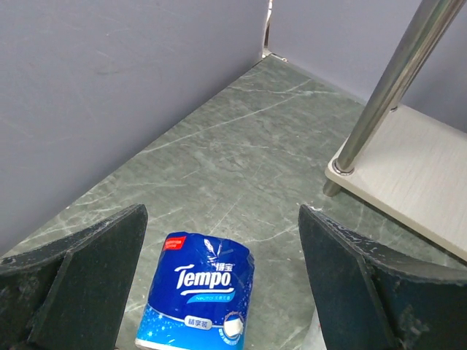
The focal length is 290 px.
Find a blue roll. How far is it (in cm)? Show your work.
Pixel: (200, 293)
Edges: (151, 288), (249, 302)
Apparent size = √((249 - 151)² + (302 - 288)²) = 99 px
True size ≈ 10.0 cm
Distance from the camera = focal length × true size / apparent size = 290 × 10.0 / 99 = 29.3 cm
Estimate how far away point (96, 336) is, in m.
0.094
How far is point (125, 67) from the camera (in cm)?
39.7
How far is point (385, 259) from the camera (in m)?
0.081
